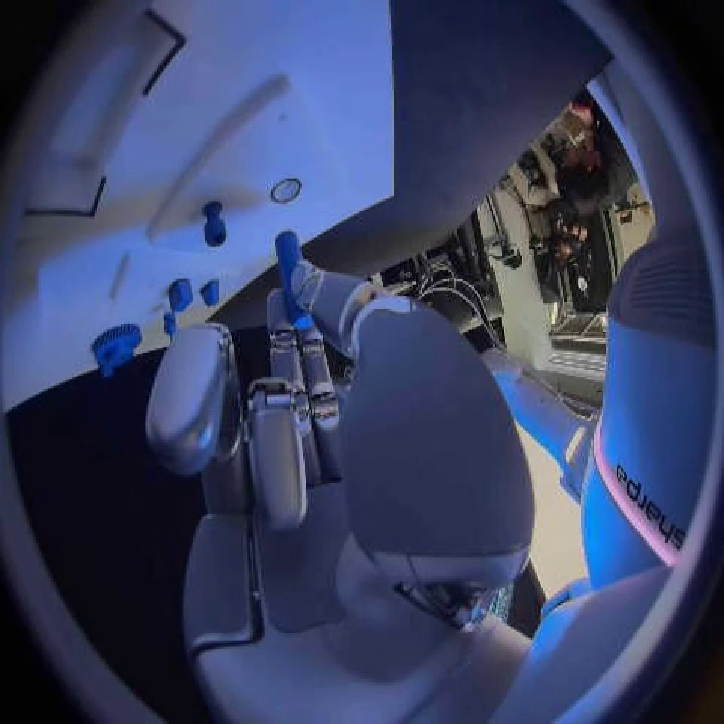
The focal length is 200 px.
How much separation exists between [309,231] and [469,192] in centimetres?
24.7

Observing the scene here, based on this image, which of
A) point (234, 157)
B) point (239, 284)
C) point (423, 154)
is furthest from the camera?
point (239, 284)

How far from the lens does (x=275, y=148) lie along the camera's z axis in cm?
7.9

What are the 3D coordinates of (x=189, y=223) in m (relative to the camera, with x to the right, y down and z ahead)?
(-0.103, -0.068, 0.087)

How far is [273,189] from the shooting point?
10.7cm

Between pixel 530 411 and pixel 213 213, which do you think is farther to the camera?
pixel 530 411

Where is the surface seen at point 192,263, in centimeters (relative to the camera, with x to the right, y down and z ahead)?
(-13.1, -6.3, 12.2)

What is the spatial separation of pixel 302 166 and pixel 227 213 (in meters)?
0.054

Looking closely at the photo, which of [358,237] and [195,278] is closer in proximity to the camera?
[195,278]

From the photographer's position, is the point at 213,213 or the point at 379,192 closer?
the point at 213,213

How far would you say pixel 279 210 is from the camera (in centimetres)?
13.1

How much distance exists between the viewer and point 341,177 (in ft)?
0.437

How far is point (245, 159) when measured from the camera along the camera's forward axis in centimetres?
7.4

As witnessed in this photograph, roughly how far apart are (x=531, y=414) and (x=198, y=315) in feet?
2.010

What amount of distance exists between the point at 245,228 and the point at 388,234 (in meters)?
0.249

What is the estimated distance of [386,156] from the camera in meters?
0.127

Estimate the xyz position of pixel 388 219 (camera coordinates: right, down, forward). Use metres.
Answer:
(0.044, -0.159, 0.254)

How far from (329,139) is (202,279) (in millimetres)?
148

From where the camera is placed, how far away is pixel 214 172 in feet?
0.229

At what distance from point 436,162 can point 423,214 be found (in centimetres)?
13.3

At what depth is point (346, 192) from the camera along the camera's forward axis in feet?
0.509

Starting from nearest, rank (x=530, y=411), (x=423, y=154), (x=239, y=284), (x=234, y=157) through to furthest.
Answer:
(x=234, y=157) < (x=423, y=154) < (x=239, y=284) < (x=530, y=411)

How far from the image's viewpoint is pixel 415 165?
0.153 m
